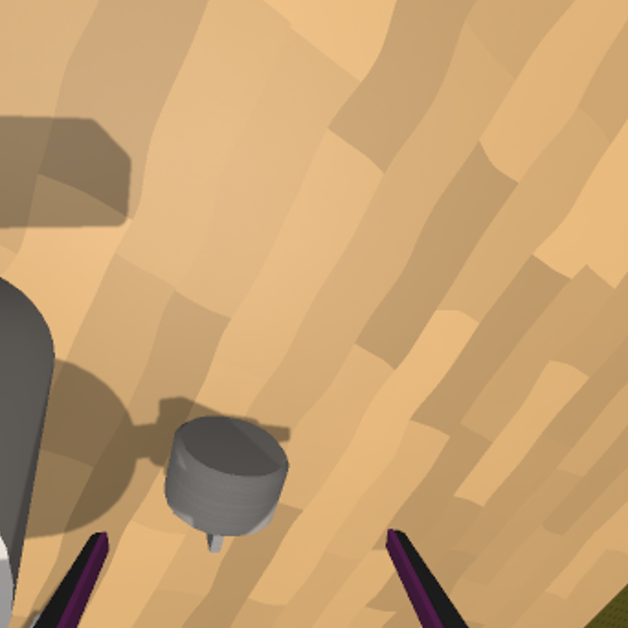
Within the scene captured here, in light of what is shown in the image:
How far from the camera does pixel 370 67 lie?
146mm

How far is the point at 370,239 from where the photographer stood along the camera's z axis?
0.533 ft

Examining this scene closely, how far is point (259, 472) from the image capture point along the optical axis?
0.125 metres

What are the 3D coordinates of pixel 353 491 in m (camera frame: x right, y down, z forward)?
(0.017, 0.089, 0.195)

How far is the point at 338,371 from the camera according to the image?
0.568 feet

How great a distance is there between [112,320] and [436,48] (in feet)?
0.458

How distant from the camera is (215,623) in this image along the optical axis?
187 mm

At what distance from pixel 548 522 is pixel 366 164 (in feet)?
0.787

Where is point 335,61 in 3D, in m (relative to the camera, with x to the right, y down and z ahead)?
(0.003, -0.077, 0.141)

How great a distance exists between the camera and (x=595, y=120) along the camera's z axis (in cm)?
18.6

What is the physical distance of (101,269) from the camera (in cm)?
12.6

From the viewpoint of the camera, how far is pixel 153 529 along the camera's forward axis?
15.9 cm

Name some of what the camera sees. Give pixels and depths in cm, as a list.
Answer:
- plug (224, 476): 11.8 cm
